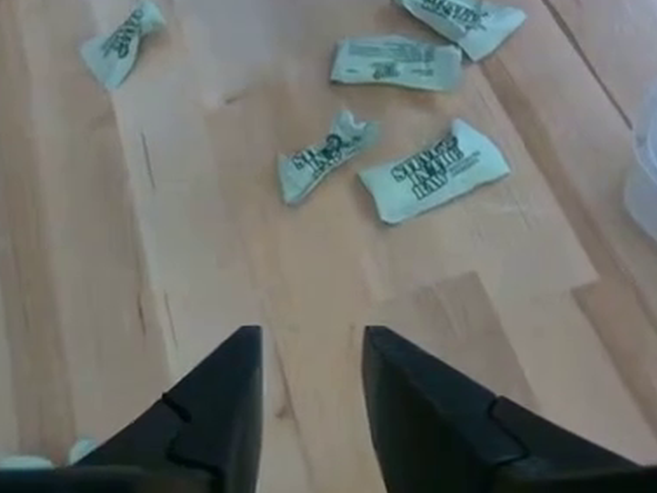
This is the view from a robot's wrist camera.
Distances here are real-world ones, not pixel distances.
- point (506, 74) → point (492, 326) length: 12cm.
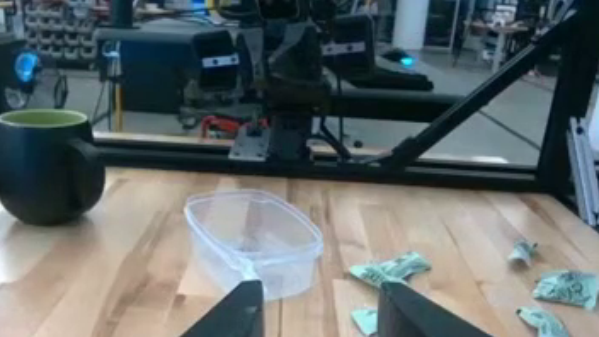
- point (113, 237) → the dark green cup at (50, 160) length: 9cm.
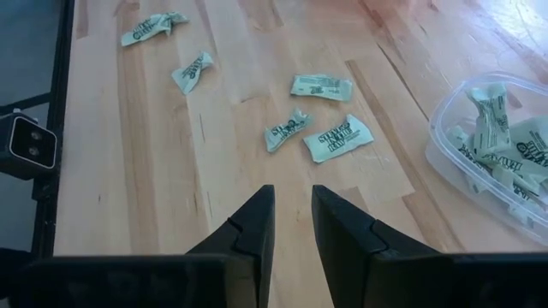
- point (539, 175) → the table at (214, 171) length: 27cm.
